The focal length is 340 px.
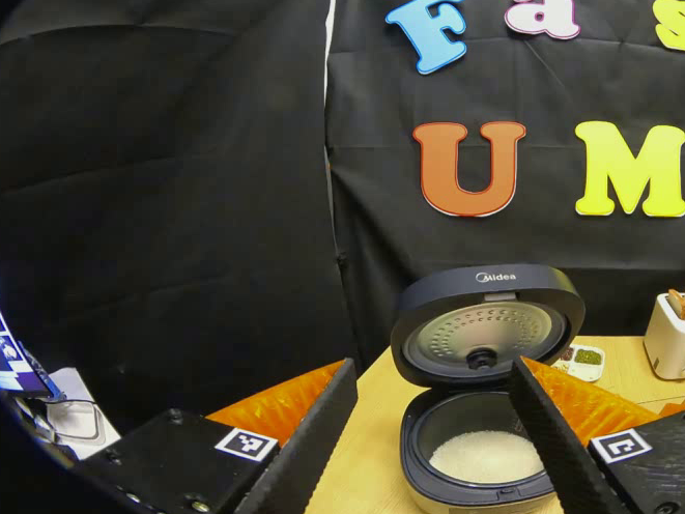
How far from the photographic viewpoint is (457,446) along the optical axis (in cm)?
40.9

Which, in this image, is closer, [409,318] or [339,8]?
[409,318]

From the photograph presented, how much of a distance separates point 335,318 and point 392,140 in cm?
66.7

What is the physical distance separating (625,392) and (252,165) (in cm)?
102.7

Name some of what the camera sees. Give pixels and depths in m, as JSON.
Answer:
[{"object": "rice cooker", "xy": [478, 405], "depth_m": 0.401}]

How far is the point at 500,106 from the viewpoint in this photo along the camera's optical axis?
0.723 metres

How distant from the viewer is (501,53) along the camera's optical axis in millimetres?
664

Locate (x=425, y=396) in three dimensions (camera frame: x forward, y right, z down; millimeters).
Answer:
(420, 101, 225)

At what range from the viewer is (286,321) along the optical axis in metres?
0.957

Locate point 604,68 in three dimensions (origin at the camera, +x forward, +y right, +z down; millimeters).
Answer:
(514, 634, -555)

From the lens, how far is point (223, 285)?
2.639 ft

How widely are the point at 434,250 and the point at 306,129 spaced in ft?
1.809

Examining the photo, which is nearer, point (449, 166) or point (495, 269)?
point (495, 269)

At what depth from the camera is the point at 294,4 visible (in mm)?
723

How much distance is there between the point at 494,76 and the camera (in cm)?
70.0

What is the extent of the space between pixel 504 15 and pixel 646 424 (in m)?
1.055

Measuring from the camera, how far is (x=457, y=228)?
884mm

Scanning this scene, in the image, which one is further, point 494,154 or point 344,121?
point 344,121
